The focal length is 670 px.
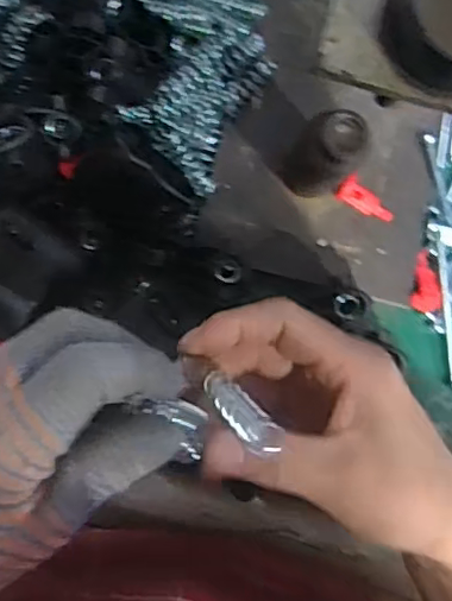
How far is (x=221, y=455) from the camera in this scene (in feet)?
0.870

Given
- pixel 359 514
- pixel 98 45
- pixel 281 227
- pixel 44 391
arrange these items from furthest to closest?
pixel 281 227 → pixel 98 45 → pixel 359 514 → pixel 44 391

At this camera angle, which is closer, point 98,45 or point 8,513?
point 8,513

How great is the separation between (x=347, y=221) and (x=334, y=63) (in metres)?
0.207

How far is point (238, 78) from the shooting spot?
436 millimetres

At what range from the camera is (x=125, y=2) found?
0.366 metres

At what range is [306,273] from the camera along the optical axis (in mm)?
401

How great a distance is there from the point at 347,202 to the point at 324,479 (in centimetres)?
21.2

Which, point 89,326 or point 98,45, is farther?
point 98,45

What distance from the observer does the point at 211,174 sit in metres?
0.425

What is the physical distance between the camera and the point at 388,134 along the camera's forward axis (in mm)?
447

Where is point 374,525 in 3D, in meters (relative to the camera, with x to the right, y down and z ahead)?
(0.058, 0.088, 0.276)

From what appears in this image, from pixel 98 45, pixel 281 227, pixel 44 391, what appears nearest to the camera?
pixel 44 391

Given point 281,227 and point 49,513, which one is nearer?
point 49,513

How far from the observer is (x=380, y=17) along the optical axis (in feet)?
0.788

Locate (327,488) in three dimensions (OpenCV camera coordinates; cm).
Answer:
(3.9, 7.3, 27.1)

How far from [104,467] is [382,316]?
25.8 cm

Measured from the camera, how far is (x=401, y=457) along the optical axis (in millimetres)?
277

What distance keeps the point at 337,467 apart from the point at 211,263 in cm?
15.6

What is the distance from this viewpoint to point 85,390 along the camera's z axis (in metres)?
0.216

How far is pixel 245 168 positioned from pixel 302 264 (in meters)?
0.078

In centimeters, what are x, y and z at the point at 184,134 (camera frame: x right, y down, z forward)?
(-2.6, -10.5, 42.2)

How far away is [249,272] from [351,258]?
0.080 meters
